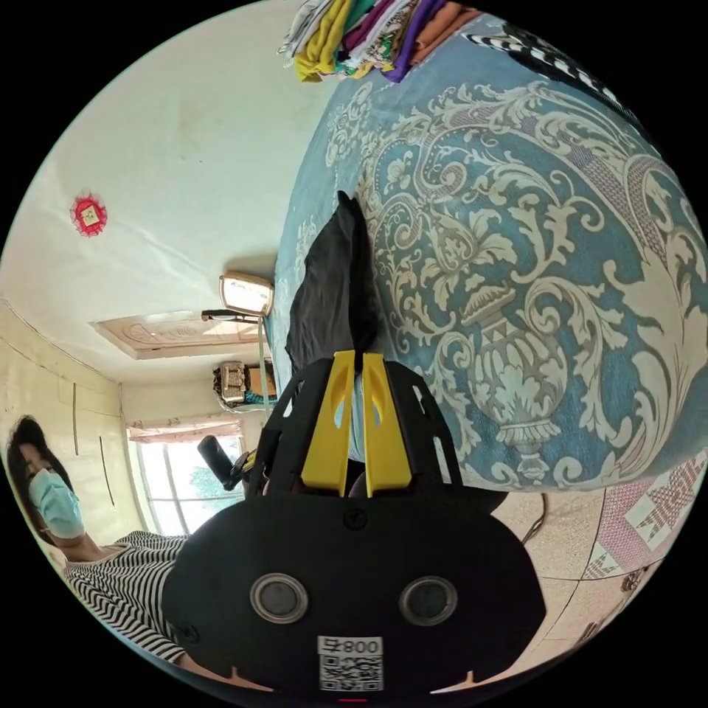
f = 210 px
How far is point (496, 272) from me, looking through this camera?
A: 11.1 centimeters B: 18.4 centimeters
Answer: A: 11.1 centimeters
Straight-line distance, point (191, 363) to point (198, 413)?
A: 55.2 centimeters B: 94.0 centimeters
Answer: B: 94.0 centimeters
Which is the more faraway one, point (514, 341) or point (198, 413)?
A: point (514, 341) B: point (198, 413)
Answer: B: point (198, 413)
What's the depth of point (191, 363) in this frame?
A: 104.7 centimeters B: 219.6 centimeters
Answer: B: 219.6 centimeters
